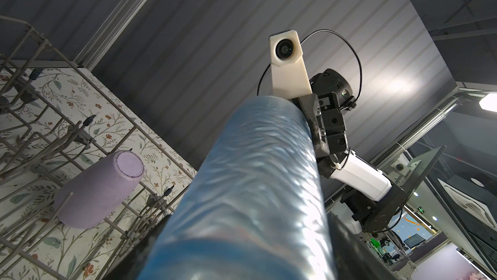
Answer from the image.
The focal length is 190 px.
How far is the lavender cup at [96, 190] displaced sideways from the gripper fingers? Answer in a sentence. Measured sideways from the fingers, the position of the lavender cup at [96, 190] is 21.5 cm left.
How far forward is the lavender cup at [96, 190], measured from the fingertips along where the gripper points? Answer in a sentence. The remaining forward travel before the fingers are even with the lavender cup at [96, 190] is 13.1 cm.
